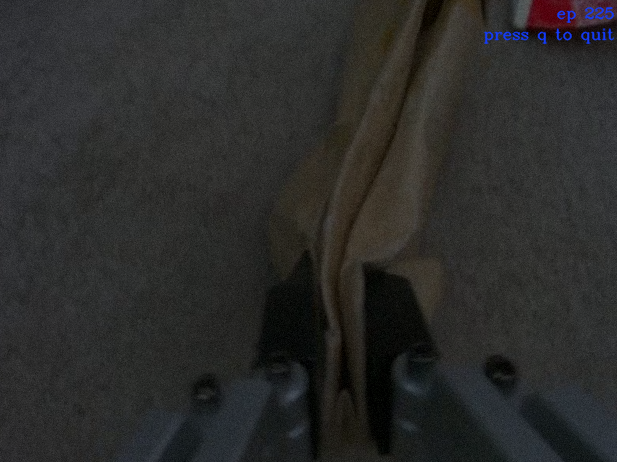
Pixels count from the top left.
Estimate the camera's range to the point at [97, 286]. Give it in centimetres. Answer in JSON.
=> {"value_cm": 15}
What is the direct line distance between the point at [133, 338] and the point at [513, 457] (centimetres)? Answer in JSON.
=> {"value_cm": 13}
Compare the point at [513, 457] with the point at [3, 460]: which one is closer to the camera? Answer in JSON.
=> {"value": "point at [513, 457]"}
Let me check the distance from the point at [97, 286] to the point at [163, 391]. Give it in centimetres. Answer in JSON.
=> {"value_cm": 4}
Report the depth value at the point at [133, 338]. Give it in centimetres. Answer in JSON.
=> {"value_cm": 14}
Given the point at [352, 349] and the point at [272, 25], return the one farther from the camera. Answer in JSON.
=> {"value": "point at [272, 25]"}
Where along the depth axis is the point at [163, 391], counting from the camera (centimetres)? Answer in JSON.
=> {"value_cm": 14}
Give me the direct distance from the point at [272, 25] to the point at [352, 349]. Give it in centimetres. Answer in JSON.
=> {"value_cm": 15}
